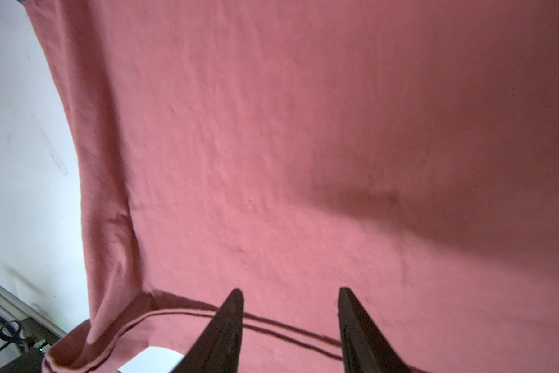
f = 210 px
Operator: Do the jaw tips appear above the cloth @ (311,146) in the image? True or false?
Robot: false
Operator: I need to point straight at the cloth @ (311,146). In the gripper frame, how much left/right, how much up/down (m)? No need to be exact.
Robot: right by 0.02 m, up by 0.05 m
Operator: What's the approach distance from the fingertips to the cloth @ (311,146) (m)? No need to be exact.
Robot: 0.07 m
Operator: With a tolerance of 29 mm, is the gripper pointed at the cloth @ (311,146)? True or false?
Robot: false
